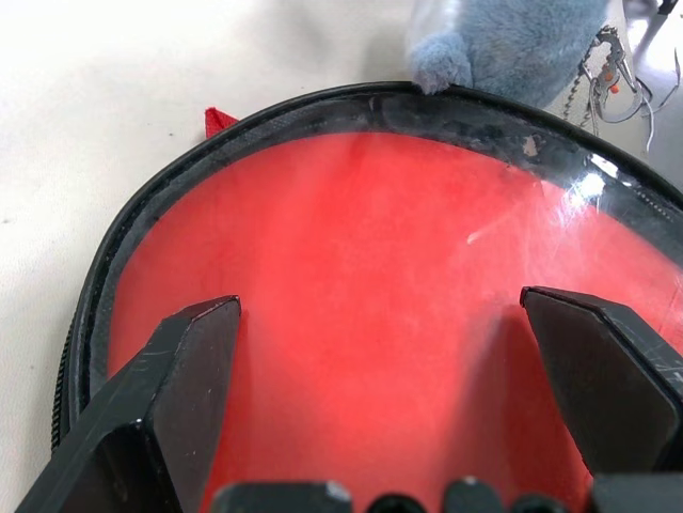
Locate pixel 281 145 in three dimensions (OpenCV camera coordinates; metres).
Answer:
(-0.019, -0.037, 0.134)

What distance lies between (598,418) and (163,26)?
210mm

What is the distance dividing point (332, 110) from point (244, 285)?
2.70 inches

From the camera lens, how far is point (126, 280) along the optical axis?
0.105 meters

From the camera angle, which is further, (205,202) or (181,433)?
(205,202)

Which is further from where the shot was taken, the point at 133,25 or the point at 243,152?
the point at 133,25

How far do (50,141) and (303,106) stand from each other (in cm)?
8.7

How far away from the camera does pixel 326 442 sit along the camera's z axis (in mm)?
92

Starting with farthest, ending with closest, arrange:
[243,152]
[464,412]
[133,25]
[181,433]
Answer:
1. [133,25]
2. [243,152]
3. [464,412]
4. [181,433]

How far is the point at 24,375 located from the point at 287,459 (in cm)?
7.2

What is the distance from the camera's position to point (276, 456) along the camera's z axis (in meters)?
0.090

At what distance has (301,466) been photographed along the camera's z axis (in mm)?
89

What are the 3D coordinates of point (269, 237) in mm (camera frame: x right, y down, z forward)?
(-20, -6, 118)

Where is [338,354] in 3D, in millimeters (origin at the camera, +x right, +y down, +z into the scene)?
(0, 23, 103)

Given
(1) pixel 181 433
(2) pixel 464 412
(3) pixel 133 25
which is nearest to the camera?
(1) pixel 181 433

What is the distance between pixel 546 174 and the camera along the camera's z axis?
13.4 cm

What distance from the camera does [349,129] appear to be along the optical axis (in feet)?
0.460

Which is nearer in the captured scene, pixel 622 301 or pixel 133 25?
pixel 622 301

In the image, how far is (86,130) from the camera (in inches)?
5.72

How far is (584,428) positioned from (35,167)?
170 millimetres

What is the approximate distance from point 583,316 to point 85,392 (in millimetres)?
101

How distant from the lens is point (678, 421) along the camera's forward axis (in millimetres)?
59

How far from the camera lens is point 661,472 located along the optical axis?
61 millimetres
